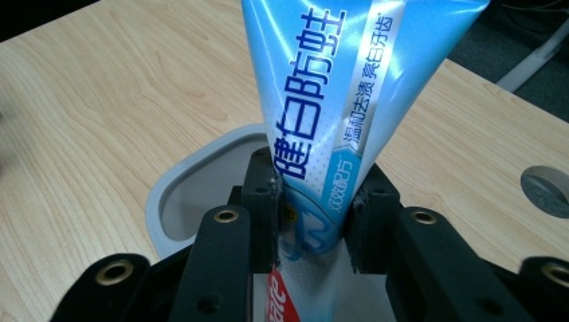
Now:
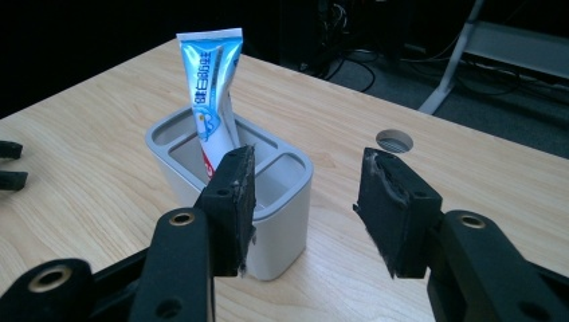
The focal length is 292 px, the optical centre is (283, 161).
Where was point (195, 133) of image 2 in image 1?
hidden
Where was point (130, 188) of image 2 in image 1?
[138, 204]
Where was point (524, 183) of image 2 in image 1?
out of view
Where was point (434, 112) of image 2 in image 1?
[523, 83]
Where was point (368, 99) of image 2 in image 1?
[507, 100]
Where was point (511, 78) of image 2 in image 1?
out of view
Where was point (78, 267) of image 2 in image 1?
on the gripper
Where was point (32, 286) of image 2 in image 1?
on the gripper
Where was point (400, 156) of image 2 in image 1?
[563, 224]
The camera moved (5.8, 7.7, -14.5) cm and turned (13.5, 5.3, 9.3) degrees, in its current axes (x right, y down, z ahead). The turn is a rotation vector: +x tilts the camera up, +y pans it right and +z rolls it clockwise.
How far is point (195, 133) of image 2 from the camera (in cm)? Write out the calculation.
Same point in image 1: hidden, so can't triangulate
Depth: about 25.8 cm
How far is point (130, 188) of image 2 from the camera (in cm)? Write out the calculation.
Same point in image 1: (138, 204)
Lens distortion: small
With the camera's turn undone = (138, 204) rotated by (-13.5, -5.3, -9.3) degrees = (106, 312)
Disparity in y = 312 - 188 = 124 px
Pixels from centre = 312 - 161 = 151 px
Depth = (focal length * move down - pixels from centre * move ahead) / disparity = (292 * 7.7 - 151 * (-14.5)) / 124 = (2248.4 - (-2189.5)) / 124 = 4437.9 / 124 = 35.8 cm
